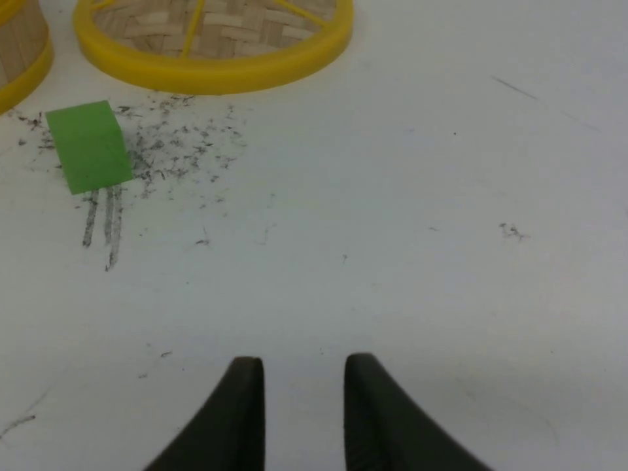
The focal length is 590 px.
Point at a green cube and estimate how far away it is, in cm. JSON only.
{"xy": [85, 128], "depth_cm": 31.9}
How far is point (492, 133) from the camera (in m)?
0.376
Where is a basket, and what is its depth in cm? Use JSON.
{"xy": [180, 46], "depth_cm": 41.3}
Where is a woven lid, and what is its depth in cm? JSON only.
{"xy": [248, 28], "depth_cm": 42.6}
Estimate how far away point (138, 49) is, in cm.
41.5
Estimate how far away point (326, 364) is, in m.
0.254
